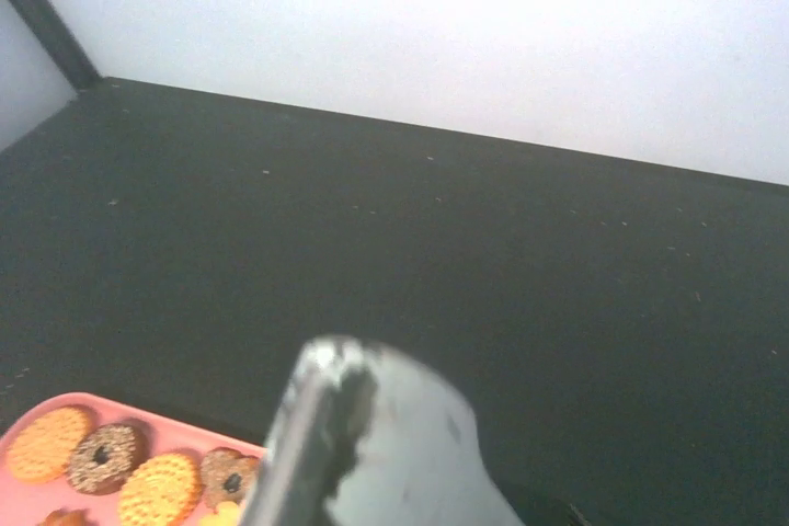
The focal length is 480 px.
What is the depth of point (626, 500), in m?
0.29
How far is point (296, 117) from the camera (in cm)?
55.9
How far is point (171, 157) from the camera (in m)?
0.52
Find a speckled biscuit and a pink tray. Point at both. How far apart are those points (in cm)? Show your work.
Speckled biscuit: at (159, 495), depth ≈ 29.1 cm
Pink tray: at (27, 501), depth ≈ 30.1 cm
Offset across the image ≈ 9.1 cm
Depth offset = 30.1 − 29.1 = 1.0 cm
Total distance = √(offset across the image² + depth offset²) = √(9.1² + 1.0²) = 9.2 cm
